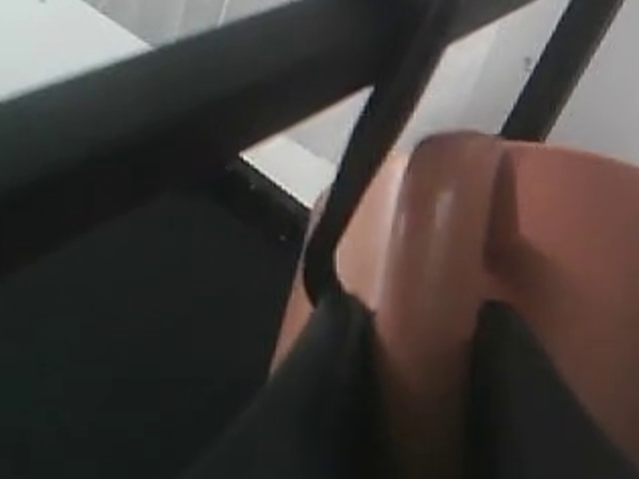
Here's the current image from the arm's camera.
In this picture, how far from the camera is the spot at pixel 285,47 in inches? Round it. Roughly 4 inches.
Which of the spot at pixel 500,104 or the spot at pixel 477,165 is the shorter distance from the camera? The spot at pixel 477,165.
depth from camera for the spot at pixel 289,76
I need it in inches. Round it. Roughly 4 inches.
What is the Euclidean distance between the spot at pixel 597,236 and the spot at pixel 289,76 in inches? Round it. Roughly 2 inches.
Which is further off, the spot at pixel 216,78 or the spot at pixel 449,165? The spot at pixel 449,165.
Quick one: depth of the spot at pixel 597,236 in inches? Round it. Roughly 5 inches.
